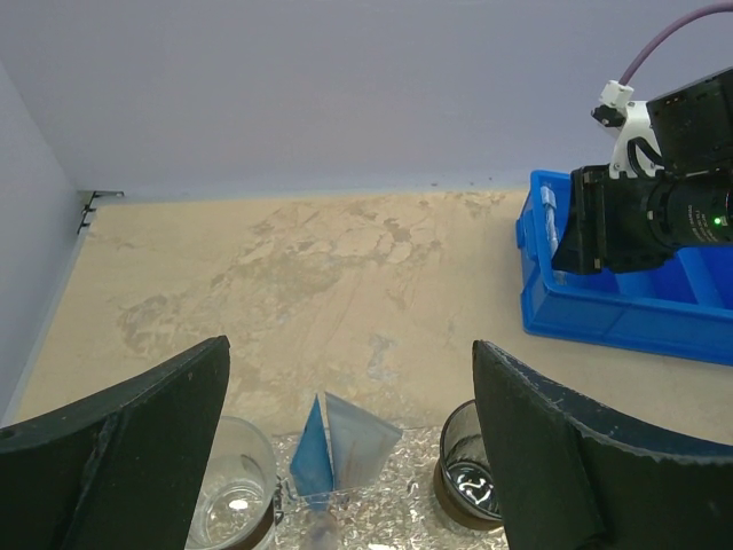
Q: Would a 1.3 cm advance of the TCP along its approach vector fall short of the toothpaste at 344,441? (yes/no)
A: yes
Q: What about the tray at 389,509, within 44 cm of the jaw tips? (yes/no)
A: yes
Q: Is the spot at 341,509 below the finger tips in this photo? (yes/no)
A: yes
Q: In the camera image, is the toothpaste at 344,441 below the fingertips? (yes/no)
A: yes
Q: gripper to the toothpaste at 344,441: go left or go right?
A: left
